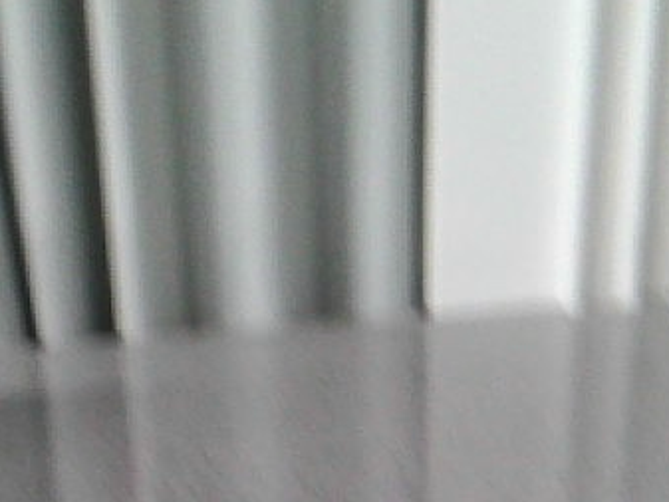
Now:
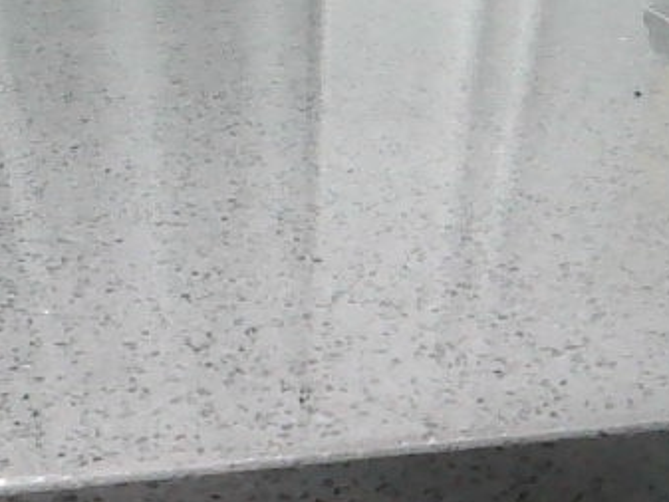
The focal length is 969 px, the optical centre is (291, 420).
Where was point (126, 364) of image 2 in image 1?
out of view
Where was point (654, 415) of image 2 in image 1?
out of view
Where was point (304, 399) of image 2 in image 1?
out of view
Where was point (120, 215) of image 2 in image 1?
out of view
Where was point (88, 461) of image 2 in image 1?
out of view
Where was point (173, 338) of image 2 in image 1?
out of view
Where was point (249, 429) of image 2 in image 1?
out of view
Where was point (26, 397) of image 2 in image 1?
out of view
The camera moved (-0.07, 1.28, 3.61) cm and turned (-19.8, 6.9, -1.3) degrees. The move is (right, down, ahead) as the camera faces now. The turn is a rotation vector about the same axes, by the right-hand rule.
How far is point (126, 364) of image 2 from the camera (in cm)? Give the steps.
Match in image 1: out of view, so can't triangulate
Depth by eye ≈ 24.4 cm
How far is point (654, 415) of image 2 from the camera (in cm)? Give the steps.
Match in image 1: out of view, so can't triangulate
Depth by eye ≈ 23.0 cm
